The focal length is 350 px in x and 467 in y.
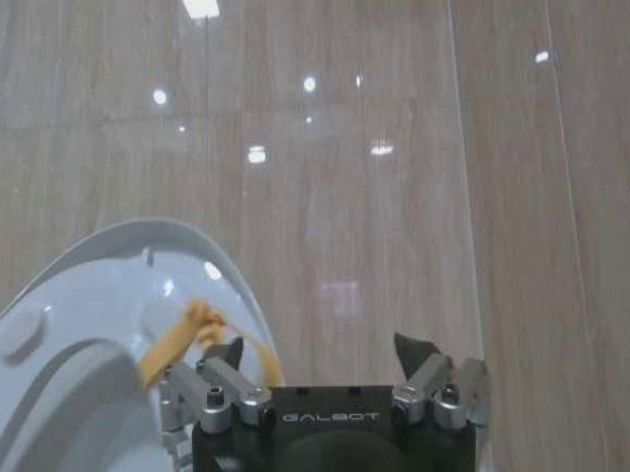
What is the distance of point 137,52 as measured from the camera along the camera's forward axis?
0.846m

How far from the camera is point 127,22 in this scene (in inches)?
33.88

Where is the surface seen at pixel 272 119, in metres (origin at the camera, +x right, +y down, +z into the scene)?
(-0.098, -0.201, 0.803)

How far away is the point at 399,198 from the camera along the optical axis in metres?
0.764

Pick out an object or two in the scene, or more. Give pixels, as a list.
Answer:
- tag (191, 329)
- lid (78, 302)

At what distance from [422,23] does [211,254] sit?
680mm

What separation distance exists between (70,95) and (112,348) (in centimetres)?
69.6

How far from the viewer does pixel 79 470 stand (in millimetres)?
349

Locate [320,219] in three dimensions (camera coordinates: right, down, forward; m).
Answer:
(0.012, -0.028, 0.765)

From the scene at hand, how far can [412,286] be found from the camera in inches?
28.85

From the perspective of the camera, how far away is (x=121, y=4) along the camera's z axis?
869 mm

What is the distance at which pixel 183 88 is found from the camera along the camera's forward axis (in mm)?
826

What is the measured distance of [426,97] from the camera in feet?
2.608

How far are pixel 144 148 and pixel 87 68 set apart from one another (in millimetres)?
222

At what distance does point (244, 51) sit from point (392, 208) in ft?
1.460
